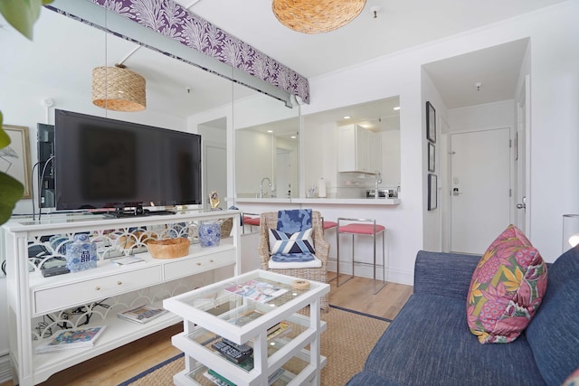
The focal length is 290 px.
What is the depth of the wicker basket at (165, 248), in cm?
202.7
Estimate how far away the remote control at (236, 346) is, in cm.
140.9
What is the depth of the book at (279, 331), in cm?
154.9
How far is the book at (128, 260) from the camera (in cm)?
191.0
